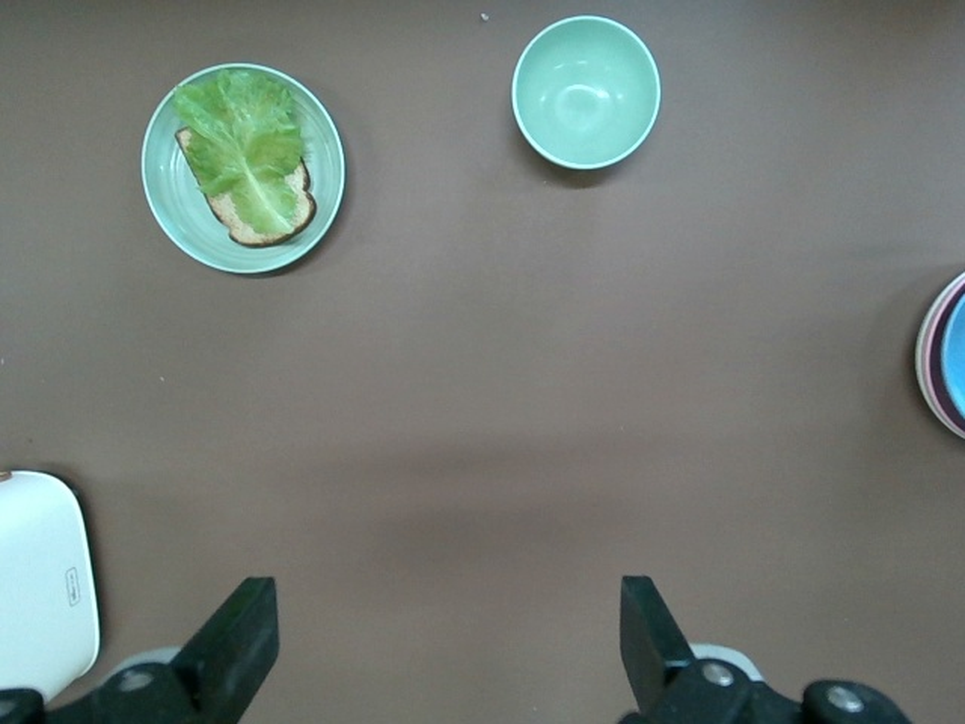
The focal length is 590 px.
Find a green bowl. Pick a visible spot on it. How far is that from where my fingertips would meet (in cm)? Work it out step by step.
Where the fingertips would meet: at (450, 589), depth ~ 16.4 cm
Green bowl: at (584, 79), depth ~ 56.0 cm
Forward = object depth - fingertip depth = 56.0 - 16.4 = 39.6 cm
Right of the fingertips ~ 10.4 cm
Down from the fingertips ~ -34.1 cm
Total distance = sqrt(forward**2 + right**2 + down**2) = sqrt(39.6**2 + 10.4**2 + (-34.1)**2) = 53.3 cm
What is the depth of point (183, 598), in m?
0.636
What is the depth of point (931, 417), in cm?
60.6
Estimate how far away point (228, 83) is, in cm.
55.1
